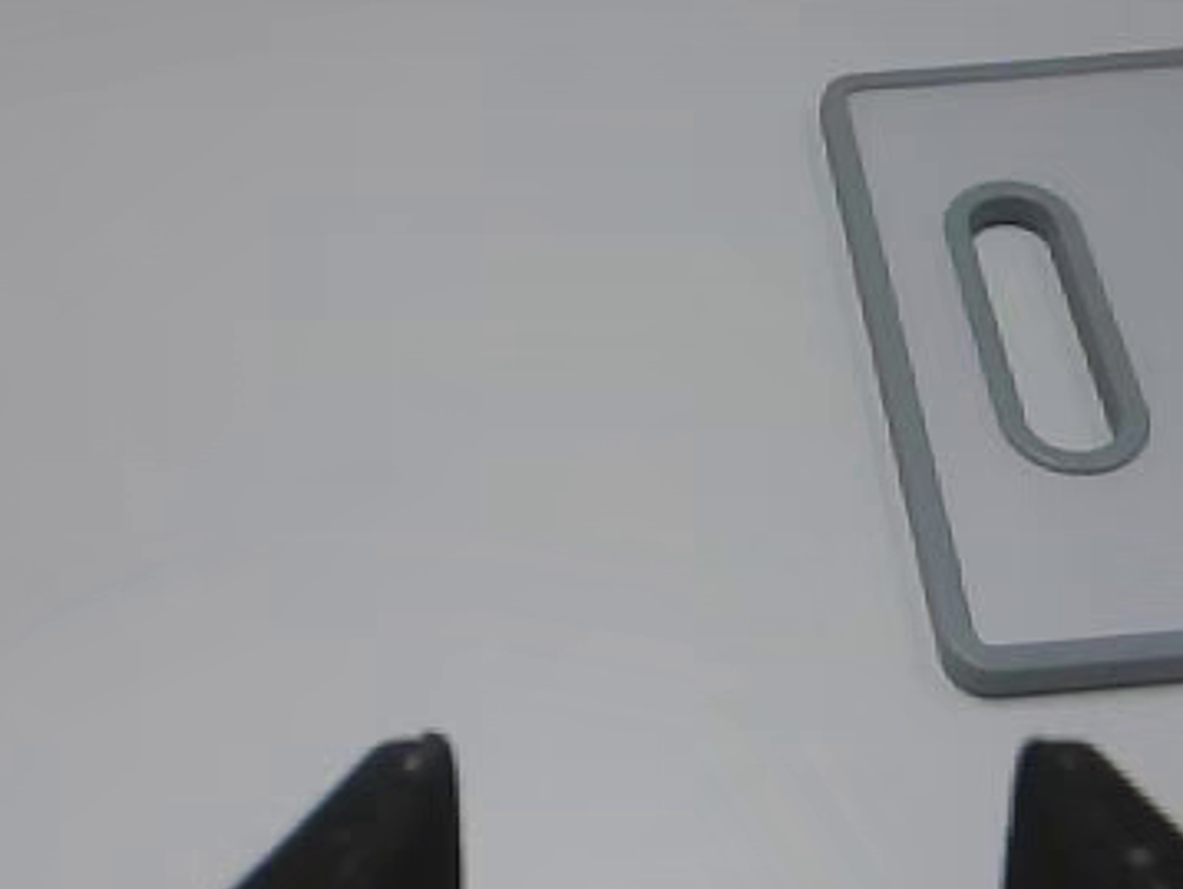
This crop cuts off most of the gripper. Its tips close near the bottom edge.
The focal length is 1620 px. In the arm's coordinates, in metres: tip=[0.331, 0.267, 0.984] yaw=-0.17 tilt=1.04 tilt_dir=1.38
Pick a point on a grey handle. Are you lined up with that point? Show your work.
Grey handle: at (1019, 206)
Going straight down, the gripper lands: below the picture
Gap right in the picture ≈ 0.096 m
Gap up in the picture ≈ 0.308 m
Picture right, in the arm's axes = (cos(yaw), sin(yaw)) = (cos(-0.17), sin(-0.17)) = (0.986, -0.169)
Picture up, in the arm's axes = (-sin(yaw), cos(yaw)) = (0.169, 0.986)
Move = gap right · picture right + gap up · picture up = 0.096 · (0.986, -0.169) + 0.308 · (0.169, 0.986) = (0.147, 0.287) m
Target = tip + move = (0.331, 0.267) + (0.147, 0.287) = (0.478, 0.554) m
Length of the move = √(0.147² + 0.287²) = 0.322 m
Lined up (within 0.02 m)? 0.322 ≥ 0.02, so no
